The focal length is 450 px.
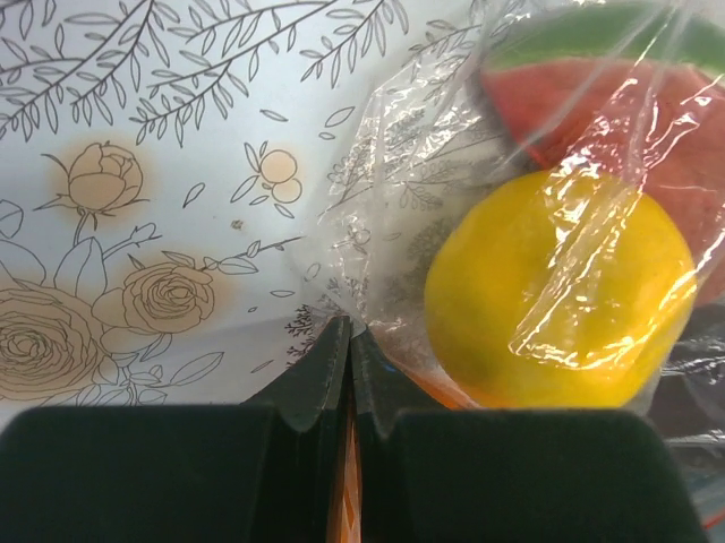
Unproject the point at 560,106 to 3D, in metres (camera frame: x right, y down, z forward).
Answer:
(0.058, -0.047, 0.123)

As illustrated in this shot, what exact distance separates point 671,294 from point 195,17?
0.133m

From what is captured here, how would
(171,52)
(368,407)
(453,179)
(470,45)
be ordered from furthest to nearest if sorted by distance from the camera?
(453,179) → (470,45) → (171,52) → (368,407)

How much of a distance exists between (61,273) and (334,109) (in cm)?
8.7

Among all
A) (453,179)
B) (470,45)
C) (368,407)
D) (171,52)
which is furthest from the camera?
(453,179)

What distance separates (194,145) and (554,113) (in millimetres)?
99

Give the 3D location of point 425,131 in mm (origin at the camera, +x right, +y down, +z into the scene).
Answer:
(22, -44, 134)

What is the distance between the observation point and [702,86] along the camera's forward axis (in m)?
0.120

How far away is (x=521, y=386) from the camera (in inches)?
4.70

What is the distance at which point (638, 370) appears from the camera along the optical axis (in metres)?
0.115

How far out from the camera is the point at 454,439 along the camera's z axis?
0.105ft

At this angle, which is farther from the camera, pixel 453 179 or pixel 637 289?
pixel 453 179

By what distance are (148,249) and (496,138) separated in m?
0.111

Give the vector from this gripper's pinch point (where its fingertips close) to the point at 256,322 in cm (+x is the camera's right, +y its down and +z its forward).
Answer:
(-3.1, -0.2, 0.1)

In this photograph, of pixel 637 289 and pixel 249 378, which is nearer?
pixel 637 289

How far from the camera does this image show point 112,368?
14.1 cm

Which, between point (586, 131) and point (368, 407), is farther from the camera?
point (586, 131)

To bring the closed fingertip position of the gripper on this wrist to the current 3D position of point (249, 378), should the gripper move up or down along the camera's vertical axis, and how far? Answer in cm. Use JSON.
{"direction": "down", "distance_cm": 2.0}

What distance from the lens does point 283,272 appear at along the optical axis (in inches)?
5.66

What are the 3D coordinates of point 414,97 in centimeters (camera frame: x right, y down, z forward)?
(1.7, -5.1, 12.7)

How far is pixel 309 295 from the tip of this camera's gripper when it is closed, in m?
0.018

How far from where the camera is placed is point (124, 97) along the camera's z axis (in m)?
0.104

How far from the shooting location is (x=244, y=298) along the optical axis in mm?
144

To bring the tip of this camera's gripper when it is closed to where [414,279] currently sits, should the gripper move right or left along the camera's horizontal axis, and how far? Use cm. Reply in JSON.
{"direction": "right", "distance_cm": 2.3}

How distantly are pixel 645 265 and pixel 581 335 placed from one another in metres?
0.024

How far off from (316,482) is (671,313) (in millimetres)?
104

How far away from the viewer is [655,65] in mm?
120
